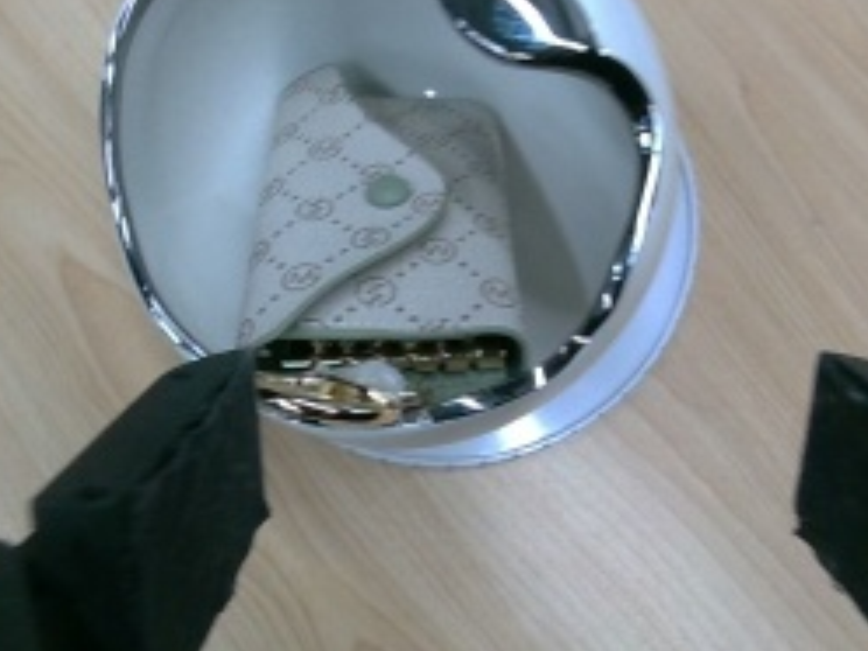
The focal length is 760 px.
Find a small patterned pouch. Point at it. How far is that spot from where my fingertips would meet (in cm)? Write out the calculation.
Where the fingertips would meet: at (524, 390), depth ≈ 11.2 cm
Small patterned pouch: at (379, 292), depth ≈ 16.5 cm
Ahead = object depth - fingertip depth = 16.5 - 11.2 = 5.3 cm
Right of the fingertips ≈ -2.7 cm
Down from the fingertips ≈ -1.8 cm
Distance = √(ahead² + right² + down²) = √(5.3² + (-2.7)² + (-1.8)²) = 6.2 cm
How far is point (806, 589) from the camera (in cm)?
24.5
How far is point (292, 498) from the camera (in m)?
0.237
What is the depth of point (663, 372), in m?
0.255
